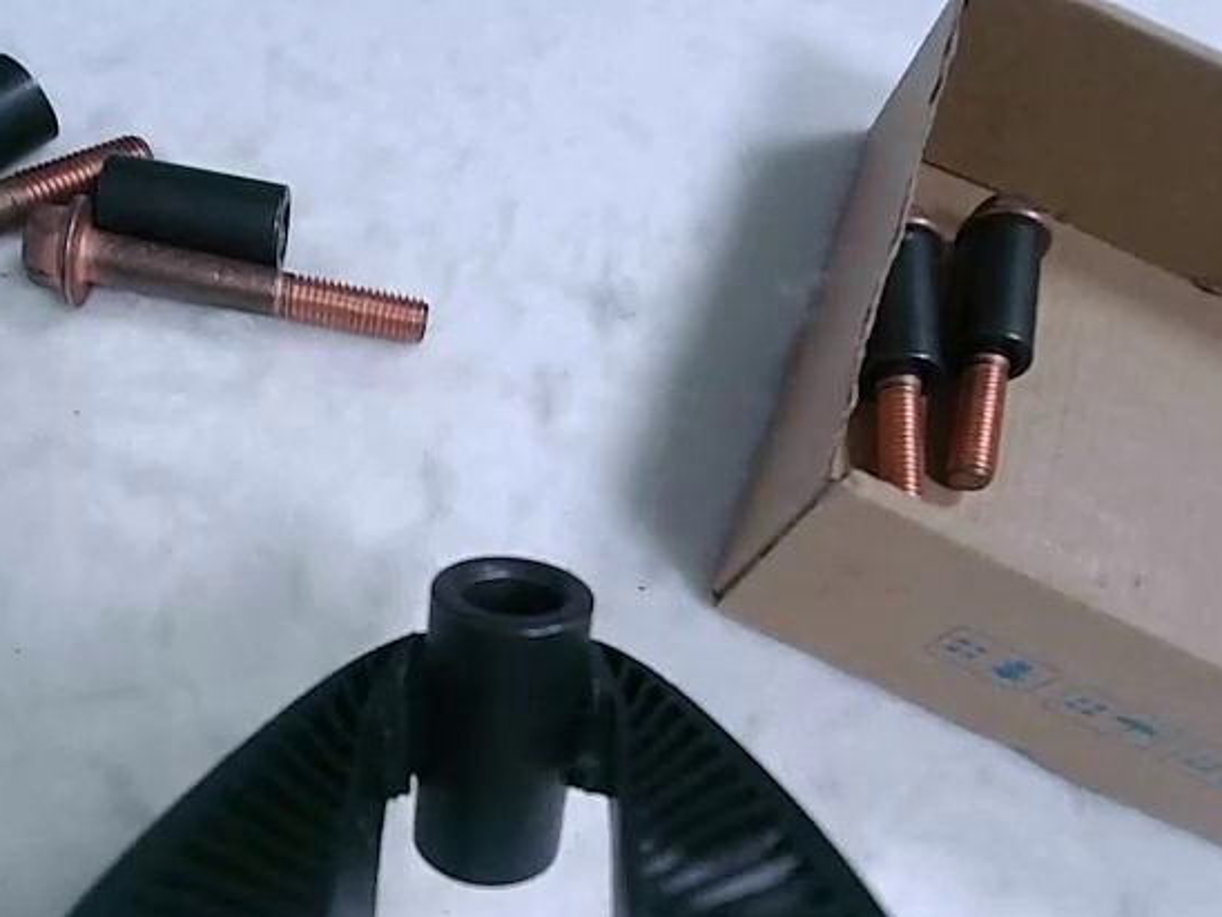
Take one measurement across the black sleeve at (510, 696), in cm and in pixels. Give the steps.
Physical size ≈ 4.1 cm
Opposite edges: (510, 558), (510, 884)
Apparent size = 884 − 558 = 326 px
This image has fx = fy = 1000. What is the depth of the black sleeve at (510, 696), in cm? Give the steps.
Depth = focal length × physical size / apparent size = 1000 × 4.1 / 326 = 12.6 cm
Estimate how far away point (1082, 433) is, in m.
0.229
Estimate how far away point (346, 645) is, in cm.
17.4
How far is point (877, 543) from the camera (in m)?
0.149
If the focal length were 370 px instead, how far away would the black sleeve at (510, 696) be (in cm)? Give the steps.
Depth = focal length × physical size / apparent size = 370 × 4.1 / 326 = 4.7 cm
